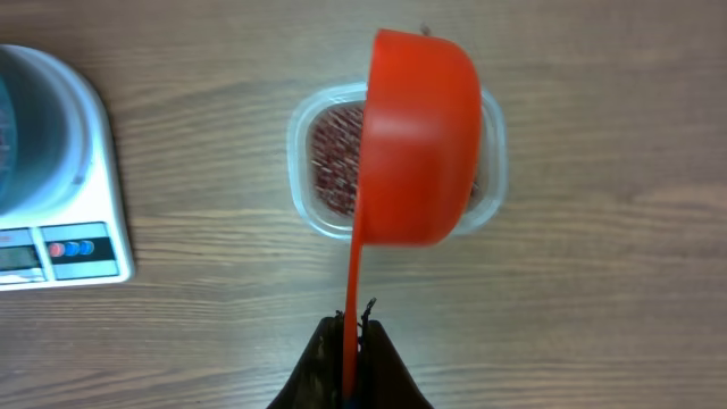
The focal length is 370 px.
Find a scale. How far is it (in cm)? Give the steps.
Position in the image: (64, 238)
Edge pixels: (67, 66), (67, 285)
Apparent size = 285 - 66 = 219 px
Actual size ≈ 20.3 cm
Depth = focal length · actual size / apparent size = 370 · 20.3 / 219 = 34.3 cm
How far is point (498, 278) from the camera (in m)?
0.35
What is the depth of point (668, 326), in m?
0.35
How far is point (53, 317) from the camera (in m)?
0.37
